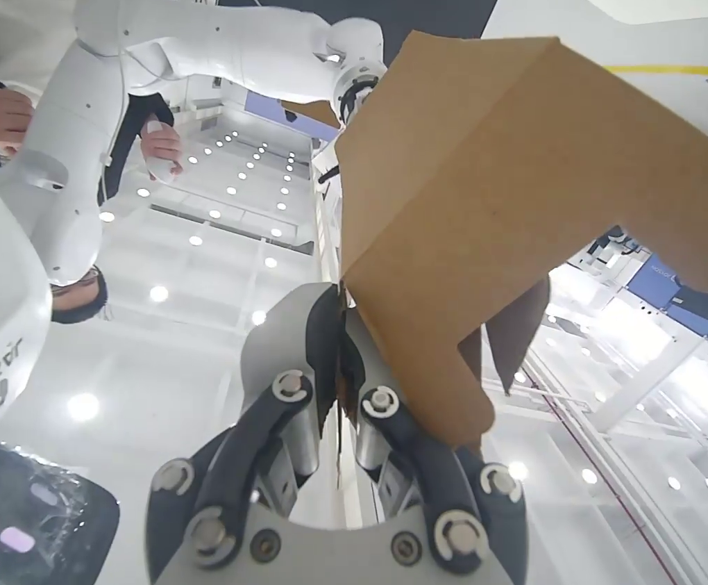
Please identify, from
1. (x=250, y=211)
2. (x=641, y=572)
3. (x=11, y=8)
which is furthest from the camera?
(x=250, y=211)

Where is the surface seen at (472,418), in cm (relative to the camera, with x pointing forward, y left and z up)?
(8.5, -3.1, -3.3)

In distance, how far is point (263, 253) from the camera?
919.5 cm

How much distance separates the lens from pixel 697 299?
2358mm

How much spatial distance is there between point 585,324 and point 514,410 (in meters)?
2.612

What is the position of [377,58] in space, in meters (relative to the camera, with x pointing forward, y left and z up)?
(0.412, -0.028, 0.284)

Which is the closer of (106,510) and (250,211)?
(106,510)

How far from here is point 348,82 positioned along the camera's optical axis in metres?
0.395

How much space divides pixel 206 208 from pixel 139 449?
19.906ft

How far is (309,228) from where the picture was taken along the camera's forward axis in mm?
10606

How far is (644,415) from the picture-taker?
6706mm

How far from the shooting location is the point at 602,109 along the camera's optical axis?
2.76 inches

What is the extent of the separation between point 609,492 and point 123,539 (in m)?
8.116

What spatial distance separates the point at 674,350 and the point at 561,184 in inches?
323.17

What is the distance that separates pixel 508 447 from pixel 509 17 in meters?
6.738

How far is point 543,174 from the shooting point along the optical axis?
0.079 meters

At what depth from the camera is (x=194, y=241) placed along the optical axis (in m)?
8.427

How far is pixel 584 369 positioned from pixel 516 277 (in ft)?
30.663

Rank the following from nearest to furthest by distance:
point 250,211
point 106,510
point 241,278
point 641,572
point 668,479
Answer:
point 106,510 → point 641,572 → point 668,479 → point 241,278 → point 250,211

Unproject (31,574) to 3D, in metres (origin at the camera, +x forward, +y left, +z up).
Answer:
(0.267, 0.324, -0.282)

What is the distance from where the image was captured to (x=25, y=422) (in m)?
4.480

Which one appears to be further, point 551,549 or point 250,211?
point 250,211

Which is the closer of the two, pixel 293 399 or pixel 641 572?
pixel 293 399
